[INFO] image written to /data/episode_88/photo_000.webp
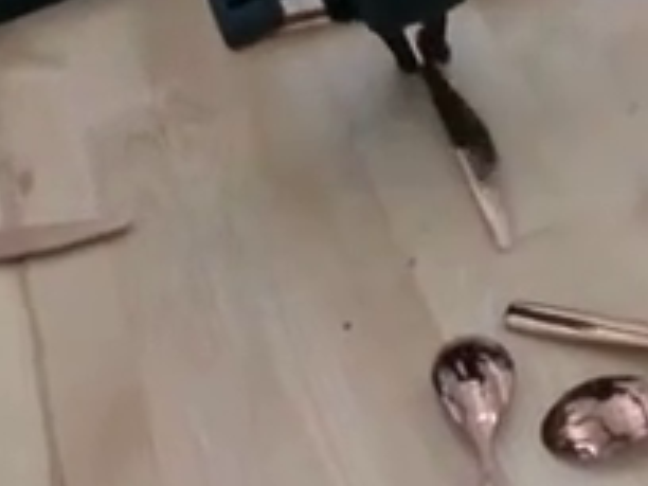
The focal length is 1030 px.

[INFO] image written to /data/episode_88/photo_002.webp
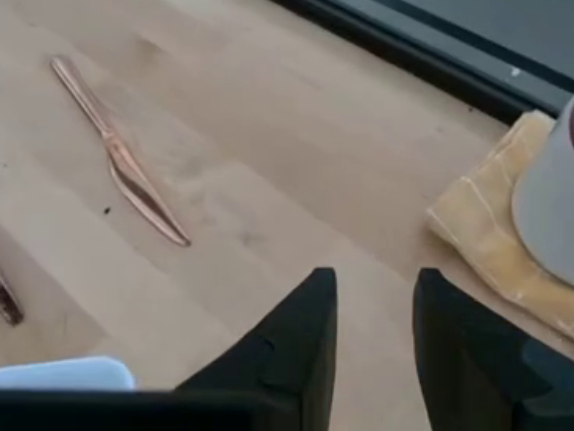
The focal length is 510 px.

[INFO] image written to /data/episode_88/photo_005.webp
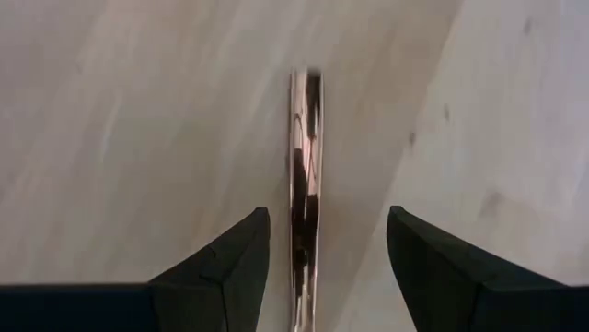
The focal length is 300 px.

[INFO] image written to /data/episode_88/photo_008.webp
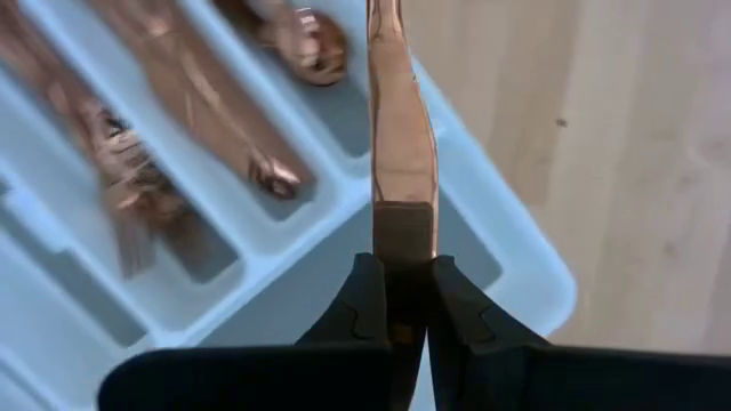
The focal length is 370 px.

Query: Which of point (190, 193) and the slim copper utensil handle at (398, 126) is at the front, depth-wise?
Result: The slim copper utensil handle at (398, 126)
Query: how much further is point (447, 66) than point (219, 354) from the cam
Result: 19.4 cm
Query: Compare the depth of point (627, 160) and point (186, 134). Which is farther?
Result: Point (627, 160)
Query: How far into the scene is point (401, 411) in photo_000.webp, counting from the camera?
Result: 45.8 cm
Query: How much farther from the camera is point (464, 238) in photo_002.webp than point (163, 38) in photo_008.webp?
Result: 9.6 cm
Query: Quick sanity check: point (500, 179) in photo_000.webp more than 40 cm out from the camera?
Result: Yes
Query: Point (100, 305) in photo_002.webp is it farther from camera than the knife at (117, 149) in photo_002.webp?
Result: No
